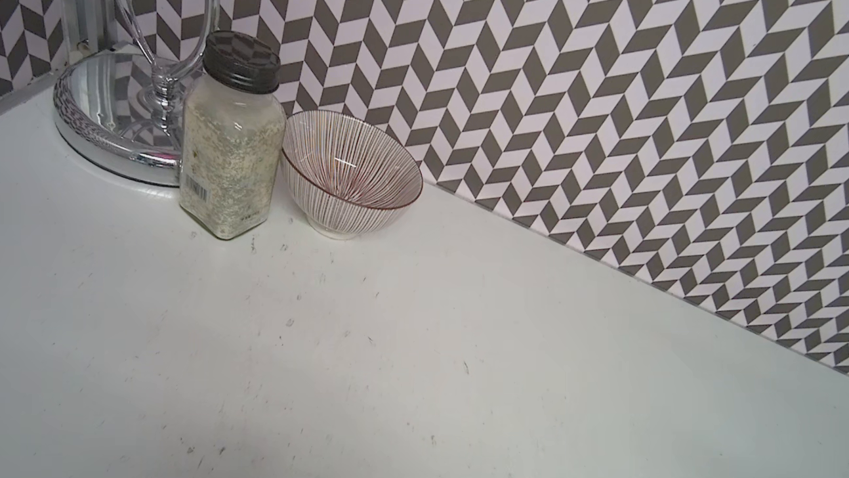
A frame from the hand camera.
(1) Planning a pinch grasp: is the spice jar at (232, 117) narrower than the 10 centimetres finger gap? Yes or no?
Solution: yes
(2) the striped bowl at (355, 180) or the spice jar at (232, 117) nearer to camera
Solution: spice jar
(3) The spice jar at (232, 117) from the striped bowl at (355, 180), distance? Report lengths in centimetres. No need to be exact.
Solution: 14
